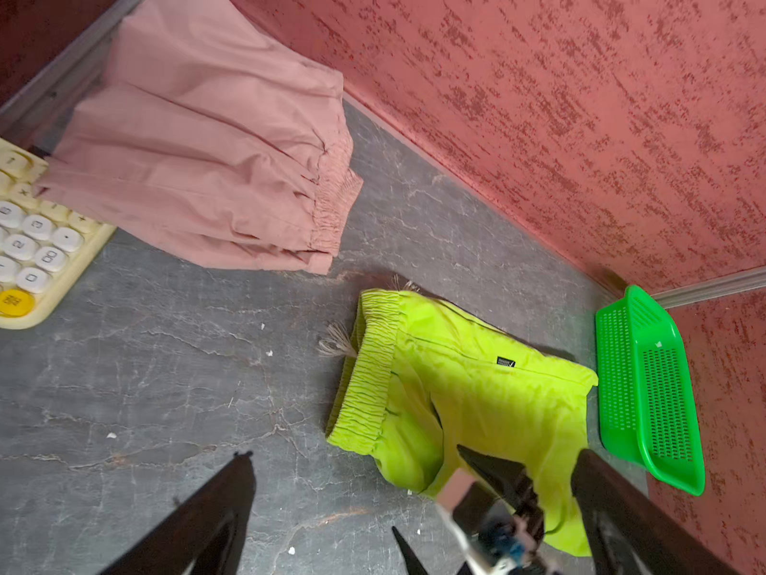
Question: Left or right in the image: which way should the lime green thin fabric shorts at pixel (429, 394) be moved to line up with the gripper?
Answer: Left

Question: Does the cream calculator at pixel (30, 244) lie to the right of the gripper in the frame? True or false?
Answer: False

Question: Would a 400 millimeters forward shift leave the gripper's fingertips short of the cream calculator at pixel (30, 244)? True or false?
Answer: False

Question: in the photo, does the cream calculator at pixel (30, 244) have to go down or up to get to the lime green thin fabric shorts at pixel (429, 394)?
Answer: Down

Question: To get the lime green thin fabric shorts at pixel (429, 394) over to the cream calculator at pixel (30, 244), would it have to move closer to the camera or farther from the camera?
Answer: Closer

